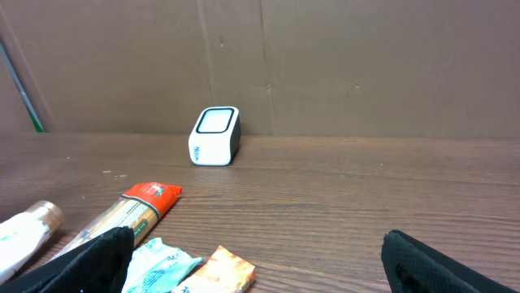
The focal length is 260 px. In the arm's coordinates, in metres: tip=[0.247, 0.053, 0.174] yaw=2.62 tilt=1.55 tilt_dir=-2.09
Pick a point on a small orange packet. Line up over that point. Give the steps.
Small orange packet: at (224, 276)
Where the gripper would land: below the image
Gap right in the image ≈ -0.051 m
Gap up in the image ≈ 0.114 m
Image right, in the arm's axes = (cos(yaw), sin(yaw)) = (cos(2.62), sin(2.62)) = (-0.867, 0.498)
Image up, in the arm's axes = (-sin(yaw), cos(yaw)) = (-0.498, -0.867)
Move = gap right * image right + gap up * image up = -0.051 * (-0.867, 0.498) + 0.114 * (-0.498, -0.867) = (-0.013, -0.124) m
New position = tip + move = (0.247, 0.053) + (-0.013, -0.124) = (0.234, -0.071) m
Distance to move = sqrt((-0.013)^2 + (-0.124)^2) = 0.125 m
Lined up to begin with (within 0.02 m)? 0.125 >= 0.02, so no
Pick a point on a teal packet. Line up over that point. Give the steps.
Teal packet: at (161, 264)
Where the gripper would land: below the image
Gap right in the image ≈ -0.125 m
Gap up in the image ≈ 0.133 m
Image right, in the arm's axes = (cos(yaw), sin(yaw)) = (cos(2.62), sin(2.62)) = (-0.867, 0.498)
Image up, in the arm's axes = (-sin(yaw), cos(yaw)) = (-0.498, -0.867)
Move = gap right * image right + gap up * image up = -0.125 * (-0.867, 0.498) + 0.133 * (-0.498, -0.867) = (0.042, -0.178) m
New position = tip + move = (0.247, 0.053) + (0.042, -0.178) = (0.289, -0.125) m
Distance to move = sqrt(0.042^2 + (-0.178)^2) = 0.183 m
Lined up to begin with (within 0.02 m)? 0.183 >= 0.02, so no
